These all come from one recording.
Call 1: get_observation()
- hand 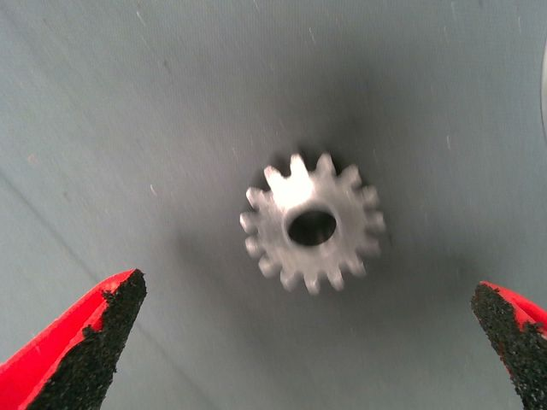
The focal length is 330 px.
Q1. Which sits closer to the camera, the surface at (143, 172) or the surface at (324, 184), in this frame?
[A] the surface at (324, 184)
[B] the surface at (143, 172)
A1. [A]

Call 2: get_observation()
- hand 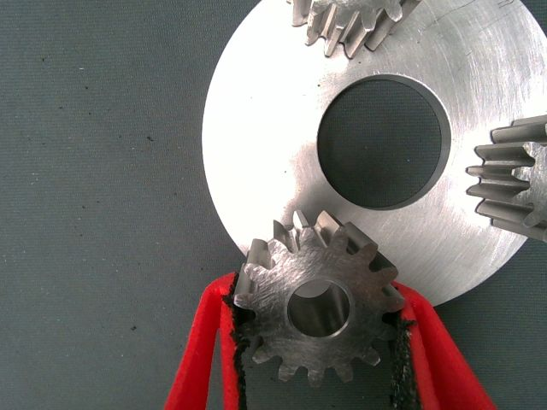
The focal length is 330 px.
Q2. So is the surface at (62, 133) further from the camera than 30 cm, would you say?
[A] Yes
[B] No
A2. [B]

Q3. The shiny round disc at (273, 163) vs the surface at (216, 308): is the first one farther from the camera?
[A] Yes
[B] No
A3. [A]

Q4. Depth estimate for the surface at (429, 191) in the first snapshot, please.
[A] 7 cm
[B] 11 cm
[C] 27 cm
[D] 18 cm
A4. [B]

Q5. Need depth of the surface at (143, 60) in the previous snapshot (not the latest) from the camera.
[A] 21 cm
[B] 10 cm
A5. [B]

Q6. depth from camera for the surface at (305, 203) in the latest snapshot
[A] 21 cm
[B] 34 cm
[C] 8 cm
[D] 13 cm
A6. [D]

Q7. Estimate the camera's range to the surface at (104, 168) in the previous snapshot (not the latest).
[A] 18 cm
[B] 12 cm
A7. [B]

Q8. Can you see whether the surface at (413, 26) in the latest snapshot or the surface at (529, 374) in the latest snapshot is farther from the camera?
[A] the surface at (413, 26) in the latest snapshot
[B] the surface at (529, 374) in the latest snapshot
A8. [B]

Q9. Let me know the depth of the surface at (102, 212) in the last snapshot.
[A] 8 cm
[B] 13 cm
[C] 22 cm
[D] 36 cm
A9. [B]

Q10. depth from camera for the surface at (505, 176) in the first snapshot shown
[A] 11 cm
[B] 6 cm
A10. [A]

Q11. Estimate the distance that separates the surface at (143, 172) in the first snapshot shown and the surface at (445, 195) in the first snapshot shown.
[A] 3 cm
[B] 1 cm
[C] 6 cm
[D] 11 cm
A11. [D]

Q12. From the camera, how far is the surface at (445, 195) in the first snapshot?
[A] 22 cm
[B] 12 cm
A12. [B]

